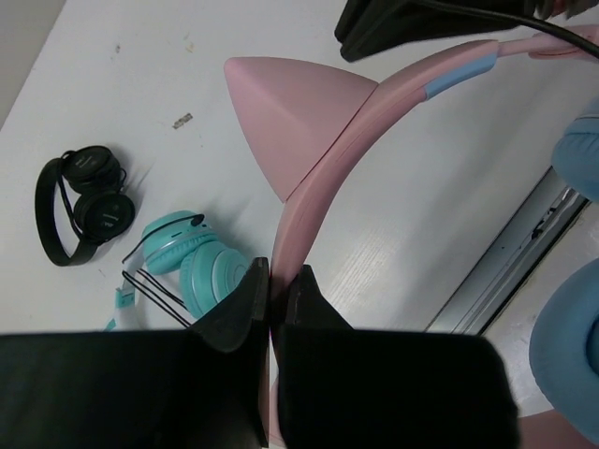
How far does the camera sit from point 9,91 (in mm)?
578

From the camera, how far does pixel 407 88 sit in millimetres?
107

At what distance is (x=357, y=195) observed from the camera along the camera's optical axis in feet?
1.30

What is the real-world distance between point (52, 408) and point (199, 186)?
45.2 centimetres

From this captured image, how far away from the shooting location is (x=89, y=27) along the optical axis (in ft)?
1.79

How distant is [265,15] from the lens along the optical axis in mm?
447

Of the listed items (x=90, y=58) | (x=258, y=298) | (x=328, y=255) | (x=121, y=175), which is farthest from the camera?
(x=90, y=58)

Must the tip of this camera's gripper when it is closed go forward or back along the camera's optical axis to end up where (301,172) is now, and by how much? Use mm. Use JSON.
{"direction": "back", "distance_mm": 33}

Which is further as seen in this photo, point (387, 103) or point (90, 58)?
point (90, 58)

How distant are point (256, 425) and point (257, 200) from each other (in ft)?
1.21

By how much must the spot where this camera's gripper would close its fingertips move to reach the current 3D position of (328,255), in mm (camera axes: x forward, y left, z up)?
(255, -38, -14)

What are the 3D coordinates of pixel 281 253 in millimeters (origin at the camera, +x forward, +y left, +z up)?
(119, 6, -8)

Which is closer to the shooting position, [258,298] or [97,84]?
[258,298]

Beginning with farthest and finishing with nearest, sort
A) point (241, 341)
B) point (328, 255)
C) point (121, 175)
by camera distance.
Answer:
point (121, 175), point (328, 255), point (241, 341)

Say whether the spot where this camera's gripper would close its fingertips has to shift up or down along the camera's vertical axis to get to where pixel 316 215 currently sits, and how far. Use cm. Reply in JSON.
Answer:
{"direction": "up", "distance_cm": 2.0}

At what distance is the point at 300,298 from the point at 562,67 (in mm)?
383

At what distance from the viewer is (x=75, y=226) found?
17.74 inches

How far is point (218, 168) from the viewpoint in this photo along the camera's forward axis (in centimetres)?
45.7

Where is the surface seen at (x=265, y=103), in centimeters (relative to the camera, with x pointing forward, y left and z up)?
(11.6, 1.1, 3.9)

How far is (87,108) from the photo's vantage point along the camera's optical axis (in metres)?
0.54

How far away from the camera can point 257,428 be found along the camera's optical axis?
3.13 inches

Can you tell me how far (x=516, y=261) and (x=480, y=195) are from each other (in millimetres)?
71

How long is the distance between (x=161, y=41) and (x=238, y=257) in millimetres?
328

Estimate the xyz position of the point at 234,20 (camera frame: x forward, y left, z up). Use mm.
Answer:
(461, 82, 263)

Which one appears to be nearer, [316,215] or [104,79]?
[316,215]

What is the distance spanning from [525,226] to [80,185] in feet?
1.68

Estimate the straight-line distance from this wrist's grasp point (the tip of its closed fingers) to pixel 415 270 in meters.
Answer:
0.26
